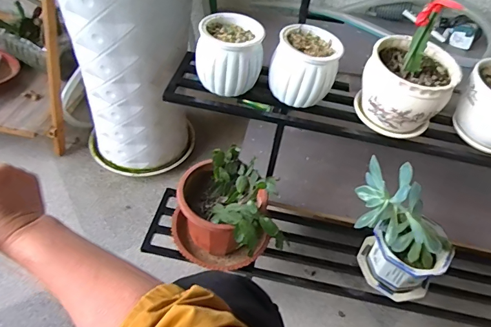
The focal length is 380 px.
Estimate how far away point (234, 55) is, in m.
0.598
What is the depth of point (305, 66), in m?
0.594
